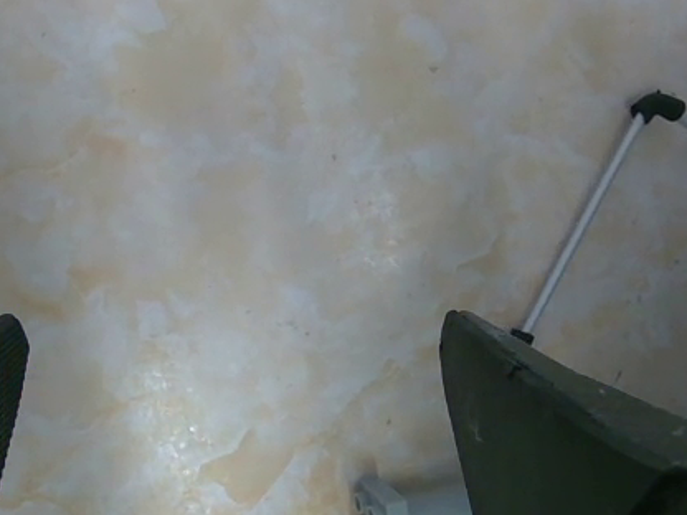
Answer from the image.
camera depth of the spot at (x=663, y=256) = 38.4 centimetres.
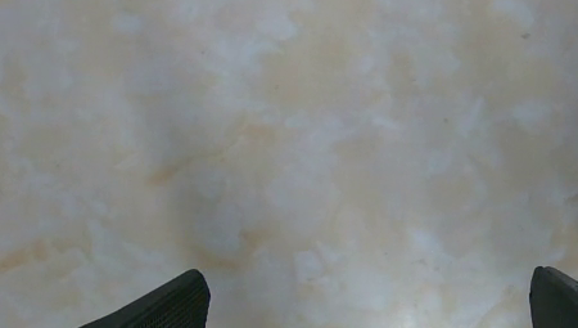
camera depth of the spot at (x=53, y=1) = 33.0 centimetres.
